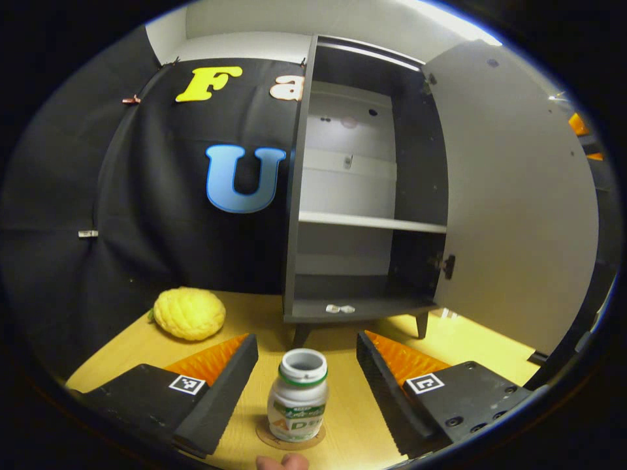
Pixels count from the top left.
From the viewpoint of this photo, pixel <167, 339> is 372 millimetres away.
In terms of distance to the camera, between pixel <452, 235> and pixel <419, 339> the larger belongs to pixel <419, 339>.
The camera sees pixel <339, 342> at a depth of 475 millimetres.
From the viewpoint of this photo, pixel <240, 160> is 729 millimetres away.
